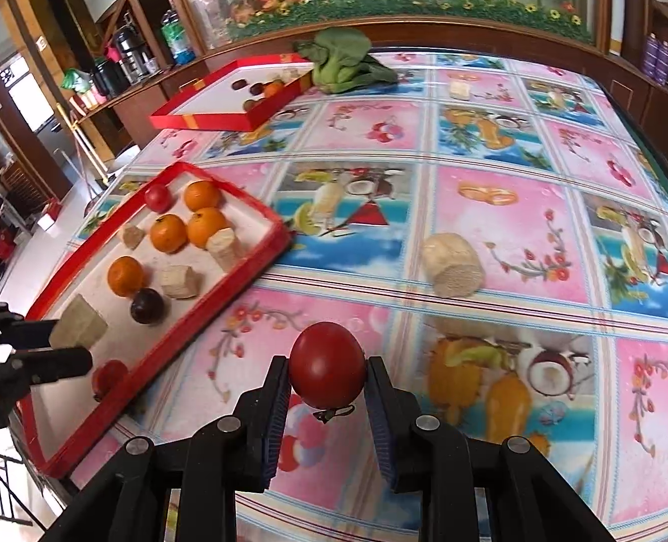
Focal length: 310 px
Input: Of the smooth red tomato near (x=327, y=372) and the patterned pink counter near (x=493, y=151), is the latter farther from the camera?
Output: Yes.
Input: Measure how far the patterned pink counter near (x=493, y=151) and the smooth red tomato near (x=327, y=372) are from each other. No need to be exact.
Output: 280mm or so.
Input: Depth to pixel (x=295, y=486), please. No need to be exact.
Output: 135mm from the camera.
Input: For this photo, is pixel (x=412, y=410) or pixel (x=368, y=168) closer to the camera?
Output: Pixel (x=412, y=410) is in front.
Input: Pixel (x=257, y=93) — depth? No need to be exact.
Output: Its depth is about 438mm.
Input: Could you work out the distance between pixel (x=412, y=410) and pixel (x=257, y=93)? No need to be exact.
Output: Around 508mm.
Input: Say the depth of pixel (x=389, y=263). No need to be exact.
Output: I'd say 211mm.
Input: Range to pixel (x=146, y=390)? No need to be exact.
Output: That's 182mm.
